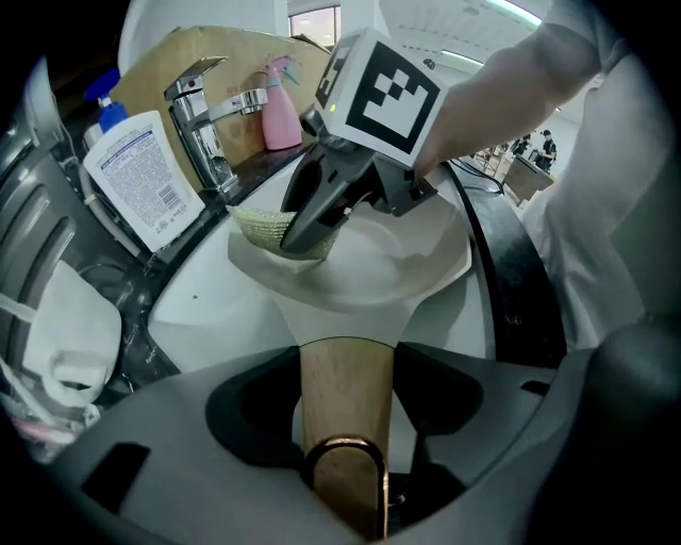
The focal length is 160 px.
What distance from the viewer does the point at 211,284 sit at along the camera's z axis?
6.51 inches

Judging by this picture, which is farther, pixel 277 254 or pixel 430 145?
pixel 277 254

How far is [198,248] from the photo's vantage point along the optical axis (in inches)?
6.10

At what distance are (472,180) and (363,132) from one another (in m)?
0.27

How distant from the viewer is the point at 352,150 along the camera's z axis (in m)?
0.10

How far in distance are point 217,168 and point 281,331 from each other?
9.84 inches

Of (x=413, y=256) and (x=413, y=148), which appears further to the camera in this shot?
(x=413, y=256)

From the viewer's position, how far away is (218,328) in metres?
0.15

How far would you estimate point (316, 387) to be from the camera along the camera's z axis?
6.8cm

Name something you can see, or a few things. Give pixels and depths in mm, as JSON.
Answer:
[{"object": "pale wooden handle", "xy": [343, 367], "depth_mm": 75}]

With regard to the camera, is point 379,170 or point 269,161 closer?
point 379,170

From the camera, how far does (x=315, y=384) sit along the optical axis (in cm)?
6.9

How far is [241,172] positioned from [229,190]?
0.07 m

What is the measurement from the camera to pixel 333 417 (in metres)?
0.06

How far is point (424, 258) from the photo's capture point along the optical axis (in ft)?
0.72

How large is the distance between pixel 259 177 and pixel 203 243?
0.13m

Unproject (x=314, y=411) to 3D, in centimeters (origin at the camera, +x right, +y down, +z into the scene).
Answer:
(-1.3, 6.7, 6.1)

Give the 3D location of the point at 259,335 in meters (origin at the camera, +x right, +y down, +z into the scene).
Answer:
(-0.084, 0.069, 0.147)
